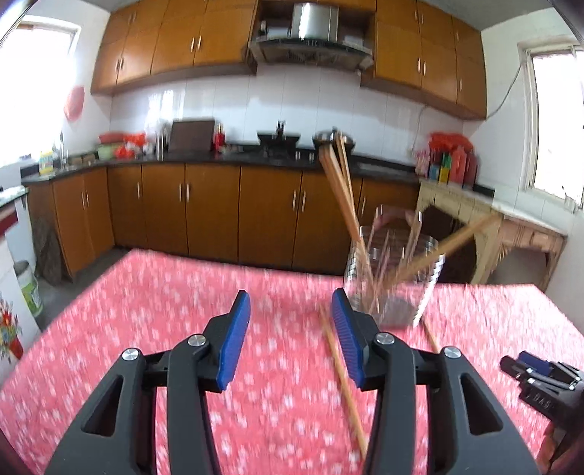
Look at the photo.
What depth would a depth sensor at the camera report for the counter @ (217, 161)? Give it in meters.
1.33
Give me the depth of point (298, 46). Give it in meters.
1.16
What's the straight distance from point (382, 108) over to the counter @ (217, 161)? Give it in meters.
1.43
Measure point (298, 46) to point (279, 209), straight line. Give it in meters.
1.14
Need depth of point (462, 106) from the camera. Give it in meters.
1.27
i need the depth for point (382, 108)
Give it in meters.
1.67
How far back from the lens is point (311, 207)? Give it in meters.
1.43
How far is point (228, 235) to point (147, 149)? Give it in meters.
1.22
